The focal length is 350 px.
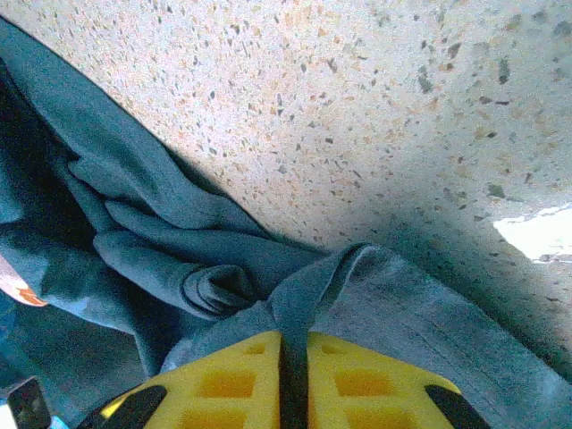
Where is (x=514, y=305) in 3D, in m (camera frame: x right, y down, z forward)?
(0.065, 0.025, 0.099)

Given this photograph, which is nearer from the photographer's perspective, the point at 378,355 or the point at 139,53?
the point at 378,355

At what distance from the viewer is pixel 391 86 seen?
86 millimetres

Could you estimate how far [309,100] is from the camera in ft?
0.34

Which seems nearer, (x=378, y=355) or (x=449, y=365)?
(x=378, y=355)

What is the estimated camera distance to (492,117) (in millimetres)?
76

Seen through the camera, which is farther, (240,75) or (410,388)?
(240,75)

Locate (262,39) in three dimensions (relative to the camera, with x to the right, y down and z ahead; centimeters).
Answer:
(-0.7, -5.3, 10.3)

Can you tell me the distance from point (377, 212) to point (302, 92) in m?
0.04

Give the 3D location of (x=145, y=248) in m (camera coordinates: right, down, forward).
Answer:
(-0.085, 0.018, 0.209)

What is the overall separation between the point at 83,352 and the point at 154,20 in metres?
0.76

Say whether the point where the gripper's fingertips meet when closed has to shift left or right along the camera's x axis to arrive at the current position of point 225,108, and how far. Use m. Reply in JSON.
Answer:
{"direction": "left", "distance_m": 0.025}

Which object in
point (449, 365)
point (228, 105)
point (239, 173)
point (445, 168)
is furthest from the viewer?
point (239, 173)

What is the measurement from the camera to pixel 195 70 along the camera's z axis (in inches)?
5.13

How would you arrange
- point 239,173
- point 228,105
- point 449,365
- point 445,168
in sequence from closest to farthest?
point 445,168, point 449,365, point 228,105, point 239,173

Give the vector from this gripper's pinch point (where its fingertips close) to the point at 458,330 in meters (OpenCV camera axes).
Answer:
(0.051, 0.000, 0.013)

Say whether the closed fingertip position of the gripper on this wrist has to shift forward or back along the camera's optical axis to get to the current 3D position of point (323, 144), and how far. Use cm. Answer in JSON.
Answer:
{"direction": "forward", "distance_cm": 1.8}

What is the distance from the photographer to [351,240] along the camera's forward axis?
12.9cm

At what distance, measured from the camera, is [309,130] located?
111 mm

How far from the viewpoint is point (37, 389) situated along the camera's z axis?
0.919ft

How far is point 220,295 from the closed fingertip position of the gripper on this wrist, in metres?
0.07

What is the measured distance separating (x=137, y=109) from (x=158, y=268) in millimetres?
83

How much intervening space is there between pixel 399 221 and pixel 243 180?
0.07 meters

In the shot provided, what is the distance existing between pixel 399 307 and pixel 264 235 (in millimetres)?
74

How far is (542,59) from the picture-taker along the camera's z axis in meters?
0.07

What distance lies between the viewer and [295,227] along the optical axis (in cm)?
14.7
